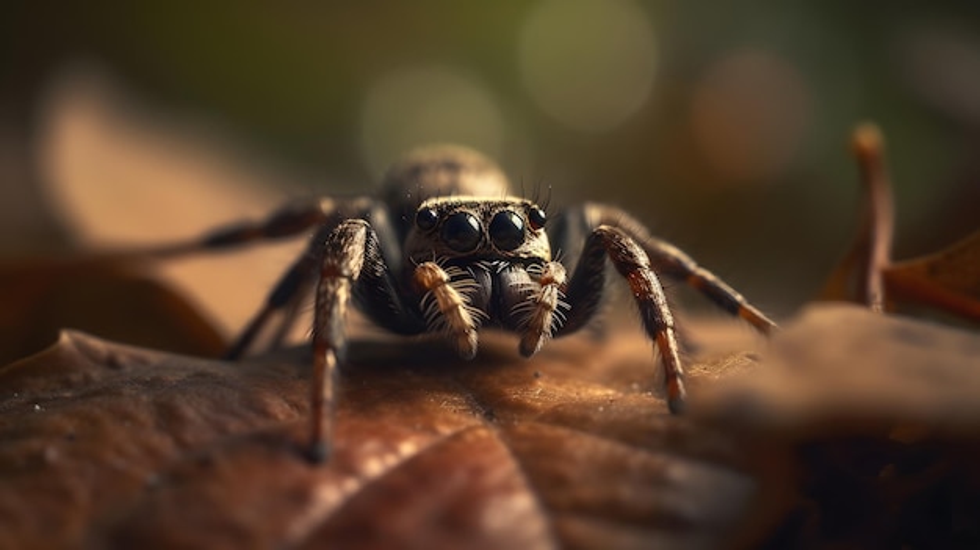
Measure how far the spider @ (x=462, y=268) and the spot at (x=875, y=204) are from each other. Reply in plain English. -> Best guess: 0.9 cm.
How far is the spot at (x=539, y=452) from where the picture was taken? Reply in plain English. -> It's 2.1 cm away.
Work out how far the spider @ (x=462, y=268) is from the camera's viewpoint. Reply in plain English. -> Around 2.7 cm.
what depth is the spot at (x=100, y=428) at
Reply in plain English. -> Roughly 2.2 cm from the viewpoint.
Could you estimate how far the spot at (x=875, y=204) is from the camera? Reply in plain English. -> 2.9 cm from the camera.
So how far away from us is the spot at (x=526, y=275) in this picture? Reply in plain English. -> About 2.7 cm.
